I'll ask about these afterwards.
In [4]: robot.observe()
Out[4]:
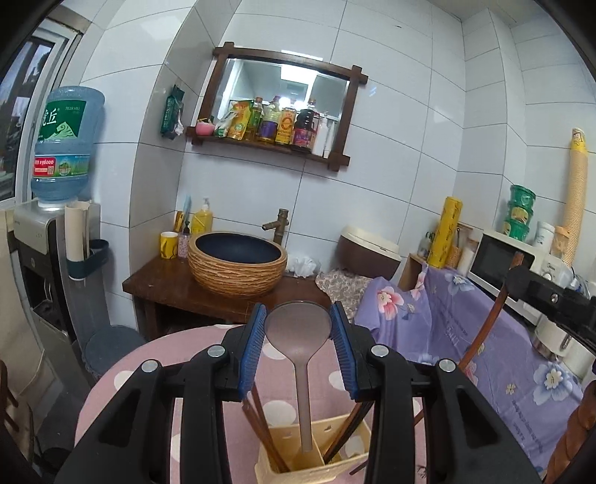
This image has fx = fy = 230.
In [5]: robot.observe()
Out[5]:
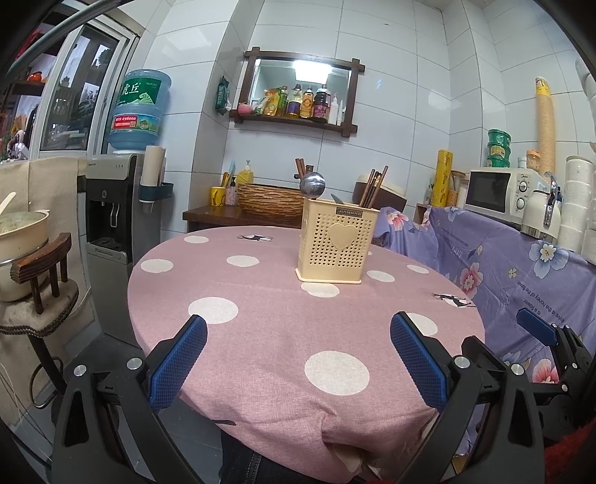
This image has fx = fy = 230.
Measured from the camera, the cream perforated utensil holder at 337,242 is 42.1 centimeters away.
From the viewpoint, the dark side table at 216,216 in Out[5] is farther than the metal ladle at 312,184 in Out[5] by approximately 54.8 centimeters.
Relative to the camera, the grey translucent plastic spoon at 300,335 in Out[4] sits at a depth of 10.6 centimeters.
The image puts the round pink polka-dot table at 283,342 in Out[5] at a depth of 25.5 centimeters.
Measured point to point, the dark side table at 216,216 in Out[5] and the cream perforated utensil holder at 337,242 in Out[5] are 68.9 centimeters apart.
